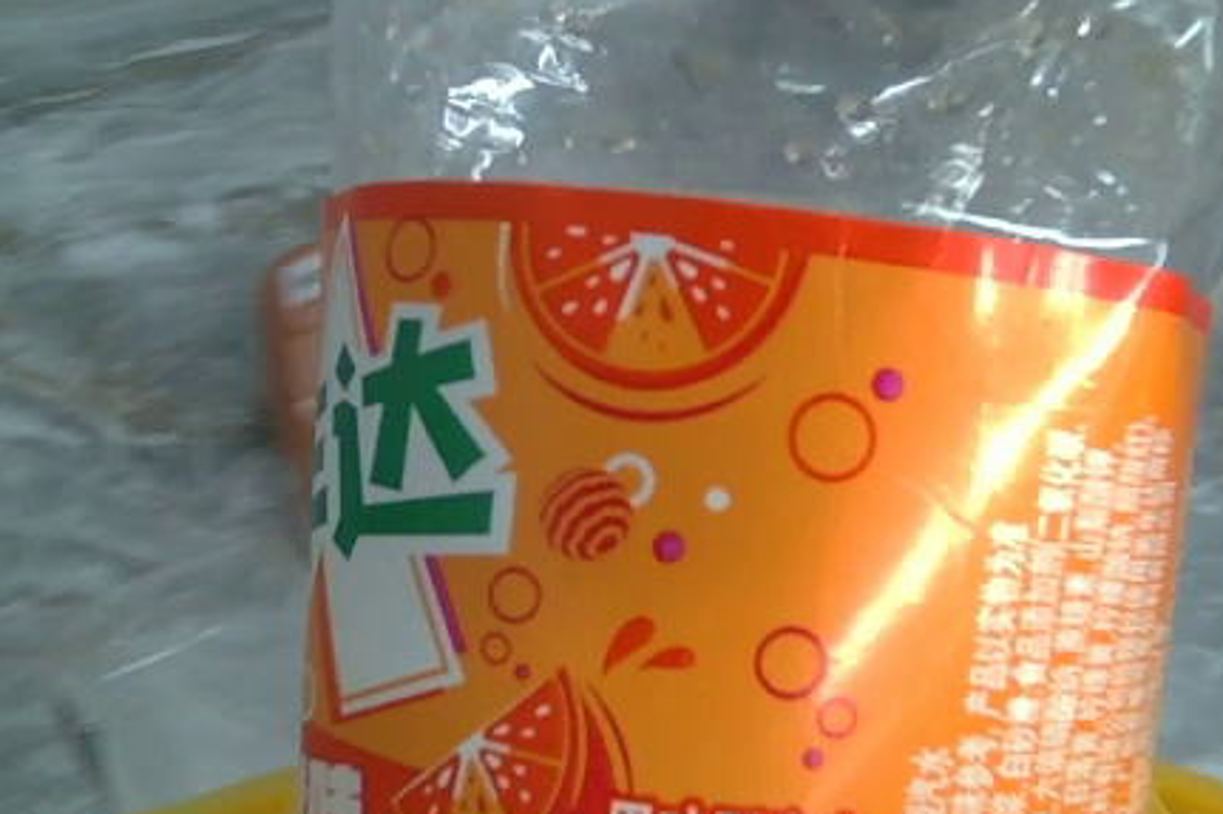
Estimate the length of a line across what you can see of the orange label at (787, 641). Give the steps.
Physical span: about 5.0 cm
Edges: (314, 605), (1160, 670)
Apparent span = sqrt((1160 - 314)^2 + (670 - 605)^2) = 848 px
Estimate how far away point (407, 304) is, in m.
0.060
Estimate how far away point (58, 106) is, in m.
0.403
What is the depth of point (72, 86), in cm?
41.1
